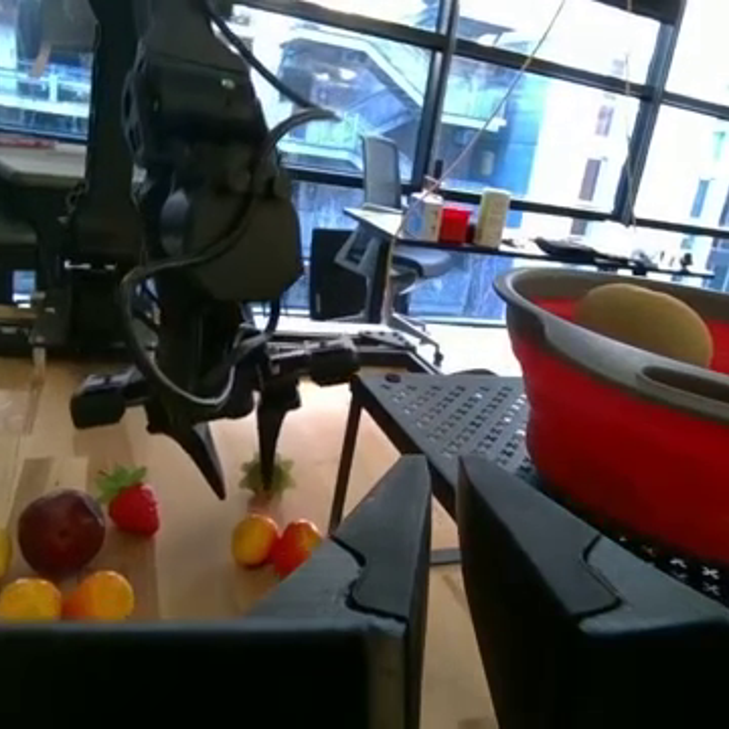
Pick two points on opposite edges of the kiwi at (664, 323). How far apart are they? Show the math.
Physical span ≈ 5.9 cm
Opposite edges: (584, 297), (712, 340)
Span in pixels = √((712 - 584)² + (340 - 297)²) = 135 px
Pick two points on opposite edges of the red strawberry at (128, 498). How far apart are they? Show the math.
Physical span ≈ 4.8 cm
Opposite edges: (116, 469), (144, 535)
Span in pixels = √((144 - 116)² + (535 - 469)²) = 72 px
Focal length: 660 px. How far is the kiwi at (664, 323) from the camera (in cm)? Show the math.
Distance = focal length · physical span / span in pixels = 660 · 5.9 / 135 = 28.8 cm
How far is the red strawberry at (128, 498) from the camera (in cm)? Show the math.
Distance = focal length · physical span / span in pixels = 660 · 4.8 / 72 = 44.0 cm
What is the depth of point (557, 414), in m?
0.25
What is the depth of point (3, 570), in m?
0.35
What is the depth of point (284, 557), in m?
0.41
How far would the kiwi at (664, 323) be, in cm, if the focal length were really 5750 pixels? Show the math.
Distance = focal length · physical span / span in pixels = 5750 · 5.9 / 135 = 251.3 cm
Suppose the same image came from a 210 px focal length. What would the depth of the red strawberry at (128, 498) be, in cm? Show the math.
Distance = focal length · physical span / span in pixels = 210 · 4.8 / 72 = 14.0 cm
